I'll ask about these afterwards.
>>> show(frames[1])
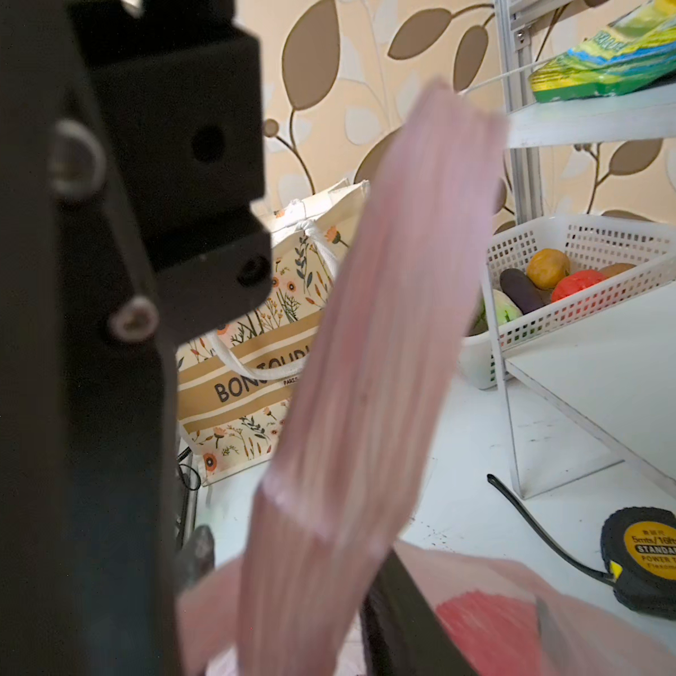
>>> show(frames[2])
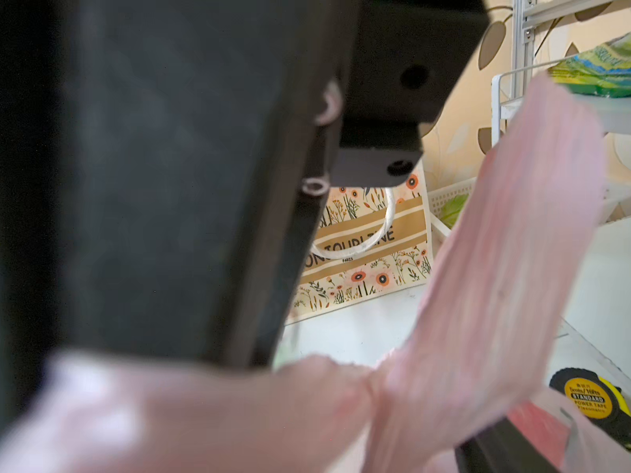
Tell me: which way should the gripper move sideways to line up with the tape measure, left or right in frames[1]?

Right

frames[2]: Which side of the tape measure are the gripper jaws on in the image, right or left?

Left

